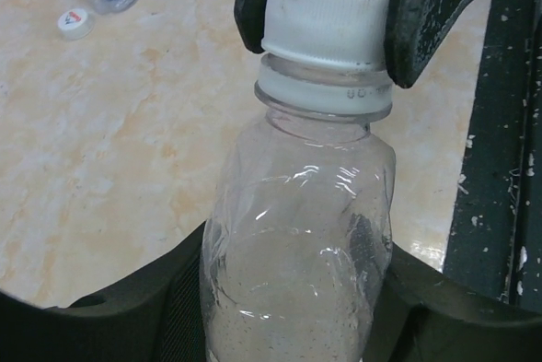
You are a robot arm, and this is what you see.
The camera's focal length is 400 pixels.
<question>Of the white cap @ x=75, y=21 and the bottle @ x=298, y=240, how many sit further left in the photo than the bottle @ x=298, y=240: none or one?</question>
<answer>One</answer>
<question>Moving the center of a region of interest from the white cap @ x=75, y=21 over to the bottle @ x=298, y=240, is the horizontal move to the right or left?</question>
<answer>Right</answer>
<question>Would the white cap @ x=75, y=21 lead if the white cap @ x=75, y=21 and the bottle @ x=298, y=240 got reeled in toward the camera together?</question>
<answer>No</answer>
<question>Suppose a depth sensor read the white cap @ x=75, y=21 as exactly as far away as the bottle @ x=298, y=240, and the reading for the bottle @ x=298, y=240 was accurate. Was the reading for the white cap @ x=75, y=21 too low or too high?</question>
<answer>Too low</answer>
